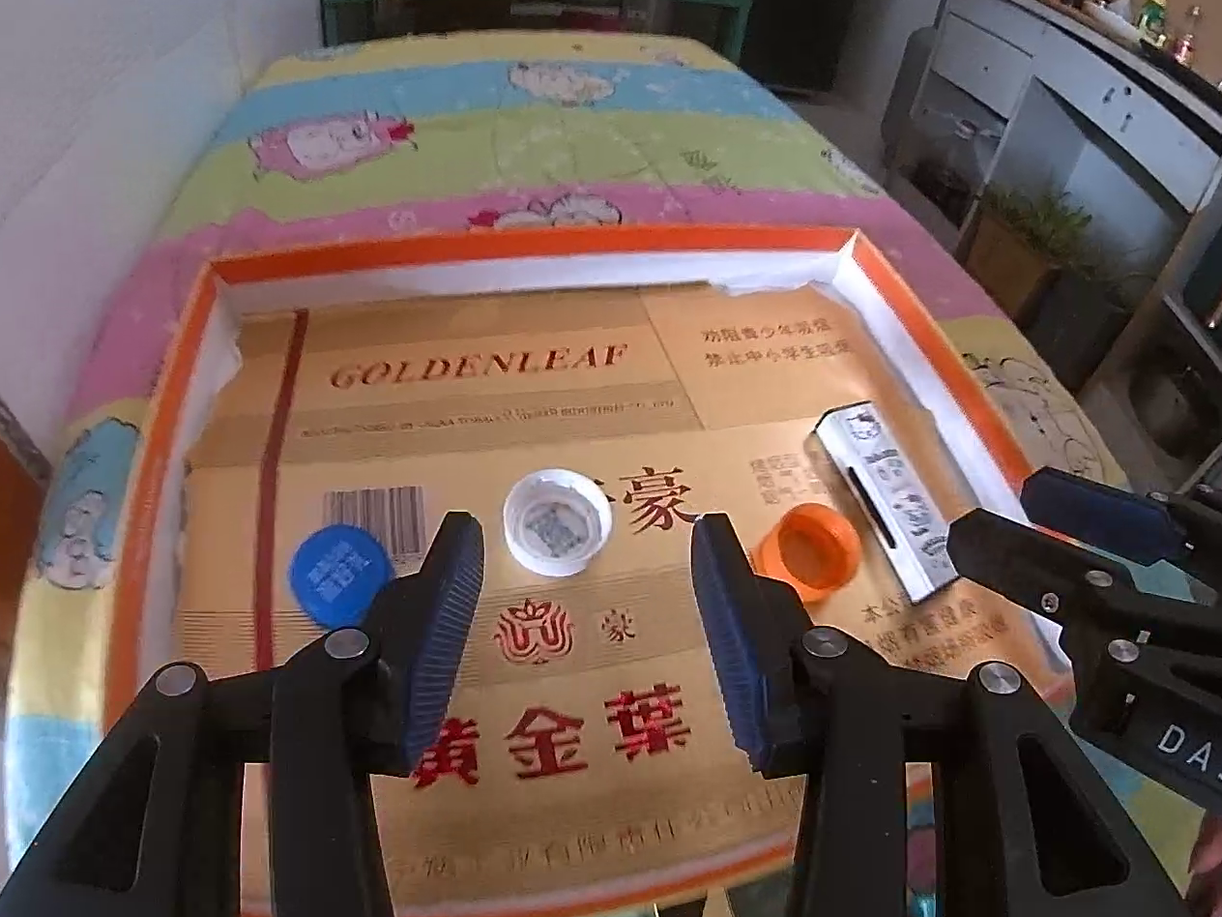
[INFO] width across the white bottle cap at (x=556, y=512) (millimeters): 31
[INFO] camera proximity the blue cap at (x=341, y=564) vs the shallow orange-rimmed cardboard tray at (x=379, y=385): blue cap
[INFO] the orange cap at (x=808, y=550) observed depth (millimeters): 175
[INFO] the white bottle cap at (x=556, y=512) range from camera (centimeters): 16.9
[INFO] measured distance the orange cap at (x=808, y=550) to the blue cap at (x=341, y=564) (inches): 5.5
